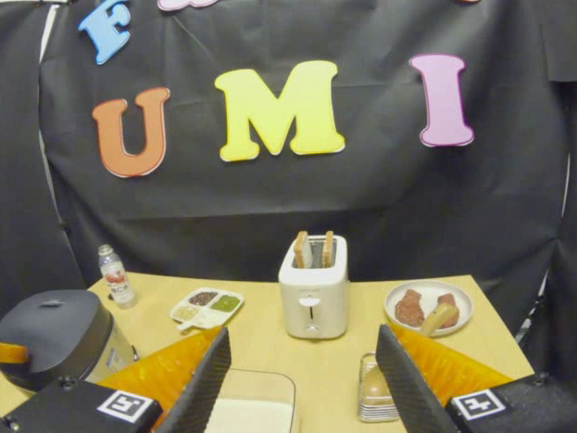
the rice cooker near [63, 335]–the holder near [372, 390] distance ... 45 centimetres
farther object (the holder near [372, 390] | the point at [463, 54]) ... the point at [463, 54]
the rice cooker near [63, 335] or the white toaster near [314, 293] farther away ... the white toaster
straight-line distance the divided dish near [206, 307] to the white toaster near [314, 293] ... 32 centimetres
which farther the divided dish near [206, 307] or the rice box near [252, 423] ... the divided dish
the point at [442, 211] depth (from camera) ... 80 centimetres
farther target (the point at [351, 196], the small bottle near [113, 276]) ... the point at [351, 196]
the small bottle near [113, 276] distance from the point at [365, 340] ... 62 centimetres
